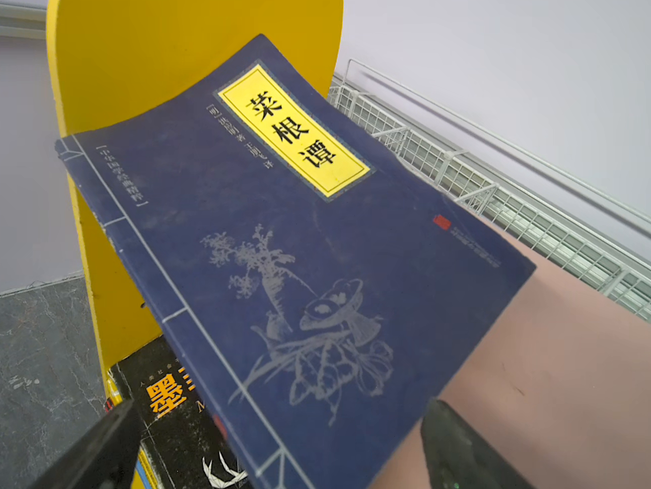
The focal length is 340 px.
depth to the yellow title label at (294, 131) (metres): 0.176
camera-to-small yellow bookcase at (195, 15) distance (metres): 0.164
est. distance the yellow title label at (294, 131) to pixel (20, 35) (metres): 0.413
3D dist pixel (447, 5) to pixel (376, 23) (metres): 0.094
